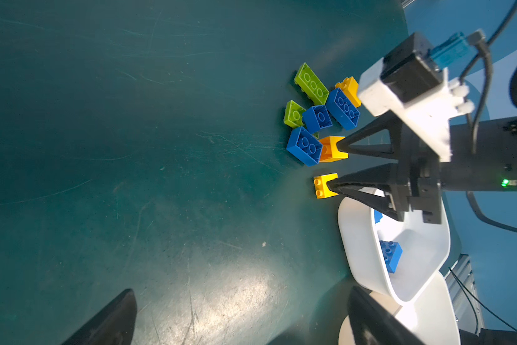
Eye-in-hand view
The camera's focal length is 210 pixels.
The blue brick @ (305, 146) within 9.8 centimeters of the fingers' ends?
No.
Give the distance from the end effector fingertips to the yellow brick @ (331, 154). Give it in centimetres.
25.8 centimeters.
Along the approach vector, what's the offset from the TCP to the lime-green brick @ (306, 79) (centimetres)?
29.2 centimeters.
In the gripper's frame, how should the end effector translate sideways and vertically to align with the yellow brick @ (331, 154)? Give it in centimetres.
Right: 13.4 centimeters; down: 2.6 centimeters.
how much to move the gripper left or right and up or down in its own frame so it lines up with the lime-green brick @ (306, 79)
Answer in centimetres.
Right: 10.6 centimeters; up: 6.3 centimeters.
